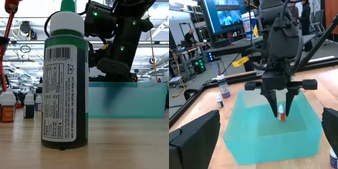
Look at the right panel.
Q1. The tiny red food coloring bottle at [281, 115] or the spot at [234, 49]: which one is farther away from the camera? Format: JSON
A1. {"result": "spot at [234, 49]"}

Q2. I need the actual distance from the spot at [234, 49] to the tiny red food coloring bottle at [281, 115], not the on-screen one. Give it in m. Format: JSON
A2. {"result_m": 0.841}

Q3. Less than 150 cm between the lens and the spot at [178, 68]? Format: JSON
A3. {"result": false}

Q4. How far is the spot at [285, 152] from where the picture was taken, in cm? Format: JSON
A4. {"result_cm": 28.6}

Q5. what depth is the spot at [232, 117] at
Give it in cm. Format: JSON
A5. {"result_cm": 35.7}

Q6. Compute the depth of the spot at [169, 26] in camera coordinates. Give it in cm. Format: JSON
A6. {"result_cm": 438.6}

